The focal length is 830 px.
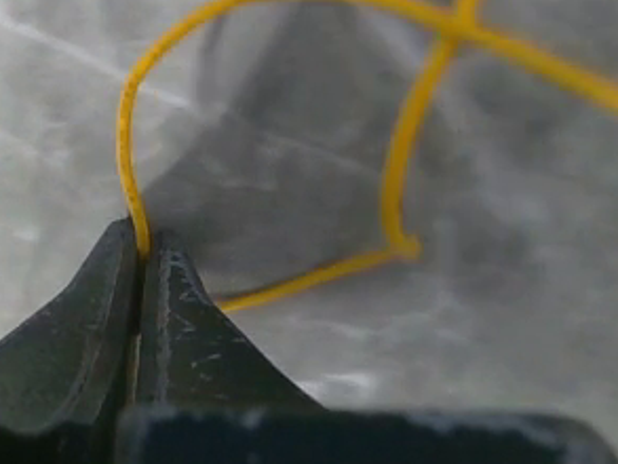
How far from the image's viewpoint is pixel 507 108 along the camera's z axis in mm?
126

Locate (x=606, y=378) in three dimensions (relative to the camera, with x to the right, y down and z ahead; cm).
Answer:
(5.0, 2.4, 15.2)

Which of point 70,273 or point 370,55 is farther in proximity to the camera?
point 70,273

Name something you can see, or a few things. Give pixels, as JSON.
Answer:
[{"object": "yellow cable", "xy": [441, 26]}]

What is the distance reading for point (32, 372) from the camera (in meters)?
0.081

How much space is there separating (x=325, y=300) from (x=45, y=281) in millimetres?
56

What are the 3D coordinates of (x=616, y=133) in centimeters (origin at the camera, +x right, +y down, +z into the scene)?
(4.4, -1.5, 12.6)

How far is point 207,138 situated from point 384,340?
5.0 cm

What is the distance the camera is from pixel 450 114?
12.8cm

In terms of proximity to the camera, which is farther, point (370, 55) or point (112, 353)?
point (370, 55)

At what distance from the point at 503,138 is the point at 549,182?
0.010 m

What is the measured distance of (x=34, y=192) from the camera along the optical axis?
14.9 cm

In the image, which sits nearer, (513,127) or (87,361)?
(87,361)

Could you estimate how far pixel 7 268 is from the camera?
0.162 m

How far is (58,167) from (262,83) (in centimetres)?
4.3

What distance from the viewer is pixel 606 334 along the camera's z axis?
147 millimetres

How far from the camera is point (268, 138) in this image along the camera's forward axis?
0.135 meters

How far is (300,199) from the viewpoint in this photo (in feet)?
0.462
